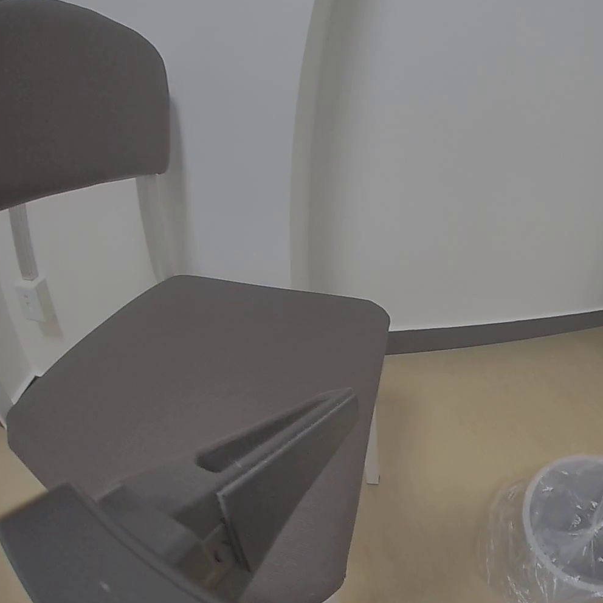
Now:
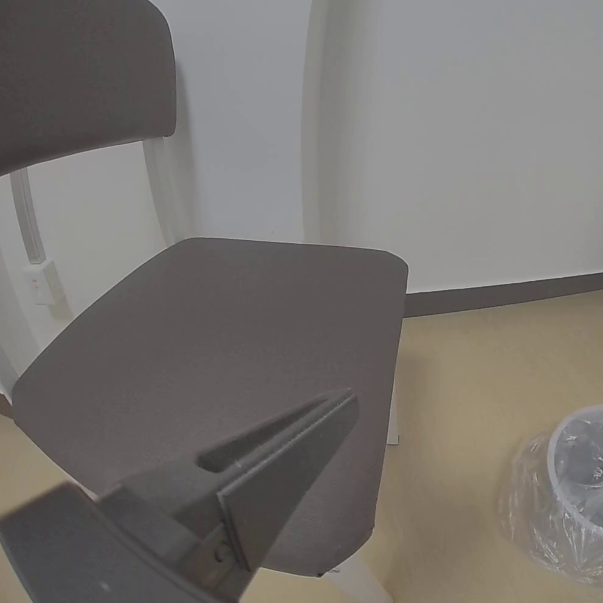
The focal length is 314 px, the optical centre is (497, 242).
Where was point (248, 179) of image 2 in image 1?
[237, 219]
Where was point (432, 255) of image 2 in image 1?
[415, 296]
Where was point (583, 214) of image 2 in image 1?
[571, 256]
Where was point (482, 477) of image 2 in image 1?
[461, 520]
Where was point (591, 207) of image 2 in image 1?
[578, 248]
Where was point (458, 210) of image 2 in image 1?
[445, 250]
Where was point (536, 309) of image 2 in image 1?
[522, 349]
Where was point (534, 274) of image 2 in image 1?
[520, 314]
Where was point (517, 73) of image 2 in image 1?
[507, 117]
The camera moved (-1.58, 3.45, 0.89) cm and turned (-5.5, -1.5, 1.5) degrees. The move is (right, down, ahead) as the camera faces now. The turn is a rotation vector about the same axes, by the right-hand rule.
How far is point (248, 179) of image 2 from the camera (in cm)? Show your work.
In image 1: (237, 219)
Lens distortion: too large to triangulate
Depth ~ 41.9 cm
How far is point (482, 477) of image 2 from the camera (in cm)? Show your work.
In image 1: (461, 520)
Lens distortion: too large to triangulate
Depth ~ 54.4 cm
